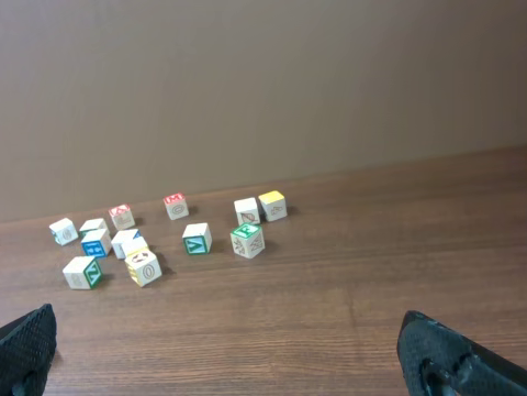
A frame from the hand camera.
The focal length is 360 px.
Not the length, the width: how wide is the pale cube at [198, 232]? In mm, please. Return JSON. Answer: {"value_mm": 37}
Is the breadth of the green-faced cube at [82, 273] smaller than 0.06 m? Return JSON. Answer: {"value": true}
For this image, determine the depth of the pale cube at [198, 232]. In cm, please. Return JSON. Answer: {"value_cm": 46.5}
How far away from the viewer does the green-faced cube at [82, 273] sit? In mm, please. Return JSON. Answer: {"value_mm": 434}
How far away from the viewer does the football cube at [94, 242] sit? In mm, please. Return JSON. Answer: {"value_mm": 502}
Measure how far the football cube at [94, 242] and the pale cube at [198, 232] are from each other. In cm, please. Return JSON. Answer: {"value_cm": 15.5}
